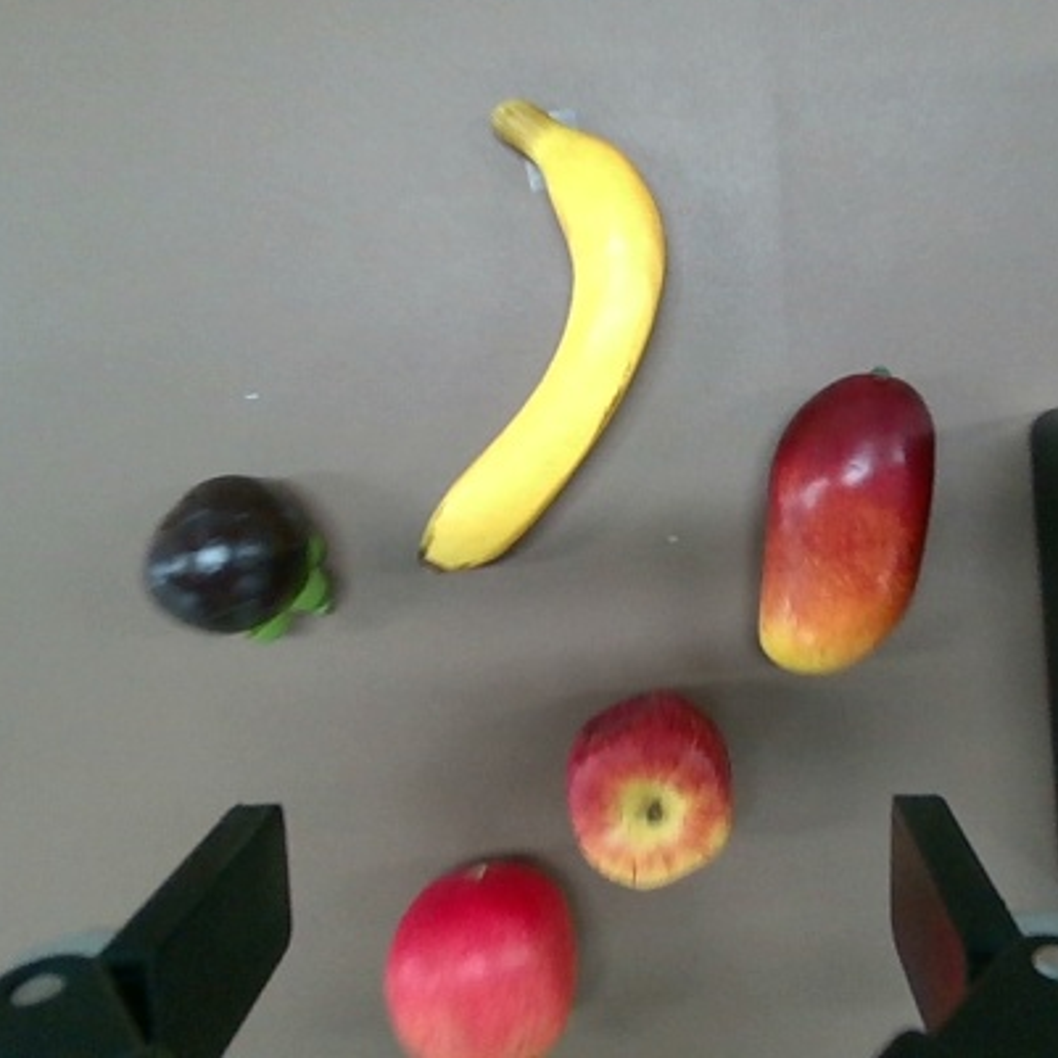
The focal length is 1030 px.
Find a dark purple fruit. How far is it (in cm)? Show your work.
Pixel: (233, 555)
Edge pixels: (148, 546), (329, 566)
Size in the image = sqrt((329 - 148)^2 + (566 - 546)^2) = 182 px
Actual size ≈ 6.9 cm
Distance from the camera = focal length * actual size / size in the image = 1030 * 6.9 / 182 = 39.0 cm
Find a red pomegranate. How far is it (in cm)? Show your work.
Pixel: (481, 961)
Edge pixels: (386, 957), (576, 957)
Size in the image = 576 - 386 = 190 px
Actual size ≈ 7.6 cm
Distance from the camera = focal length * actual size / size in the image = 1030 * 7.6 / 190 = 41.2 cm
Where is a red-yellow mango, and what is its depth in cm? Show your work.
Pixel: (848, 521)
Edge pixels: (832, 671), (862, 375)
Size in the image = sqrt((862 - 832)^2 + (671 - 375)^2) = 298 px
Actual size ≈ 11.5 cm
Distance from the camera = focal length * actual size / size in the image = 1030 * 11.5 / 298 = 39.7 cm
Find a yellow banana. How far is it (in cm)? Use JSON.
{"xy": [610, 328], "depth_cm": 39.0}
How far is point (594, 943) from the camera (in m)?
0.454
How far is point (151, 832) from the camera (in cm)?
44.8
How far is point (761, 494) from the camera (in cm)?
43.3
